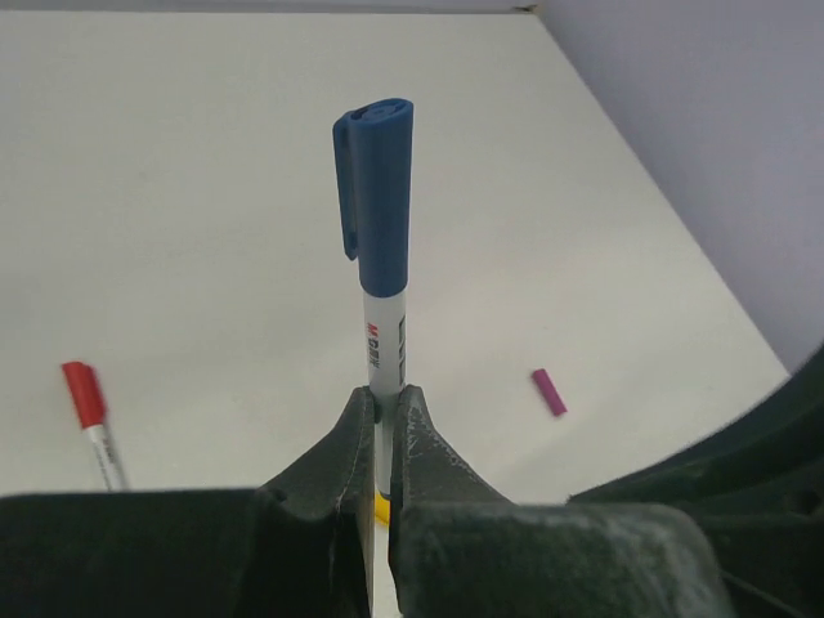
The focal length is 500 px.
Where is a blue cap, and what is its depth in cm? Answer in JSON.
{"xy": [374, 135], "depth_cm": 10.3}
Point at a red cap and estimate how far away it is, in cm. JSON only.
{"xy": [81, 379], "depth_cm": 29.1}
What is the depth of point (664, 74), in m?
0.635
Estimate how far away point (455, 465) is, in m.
0.089
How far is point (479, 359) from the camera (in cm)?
41.8
